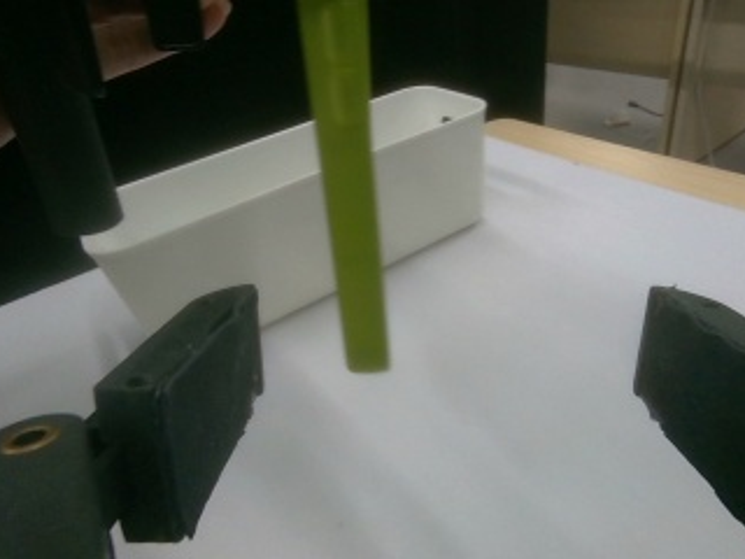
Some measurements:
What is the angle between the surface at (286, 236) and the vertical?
1°

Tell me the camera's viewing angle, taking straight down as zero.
55°

